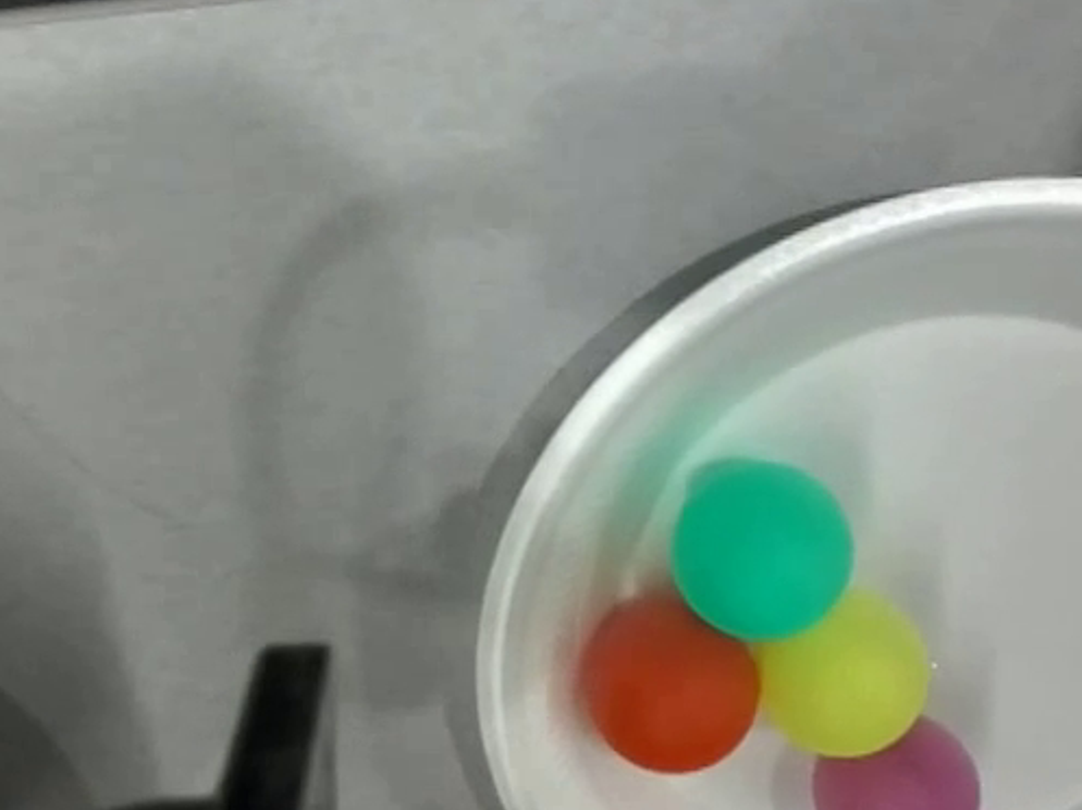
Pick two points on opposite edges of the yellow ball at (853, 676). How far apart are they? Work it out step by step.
Actual size: about 3.9 cm
Endpoints: (772, 724), (921, 638)
Size in the image = sqrt((921 - 772)^2 + (724 - 638)^2) = 172 px
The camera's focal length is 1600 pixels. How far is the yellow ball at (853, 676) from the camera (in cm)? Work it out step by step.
Distance = focal length * actual size / size in the image = 1600 * 3.9 / 172 = 36.3 cm
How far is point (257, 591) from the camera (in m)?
0.38
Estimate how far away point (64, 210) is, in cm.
33.2
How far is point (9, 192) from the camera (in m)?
0.33
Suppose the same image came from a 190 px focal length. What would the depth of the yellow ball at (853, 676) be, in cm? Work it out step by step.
Distance = focal length * actual size / size in the image = 190 * 3.9 / 172 = 4.3 cm
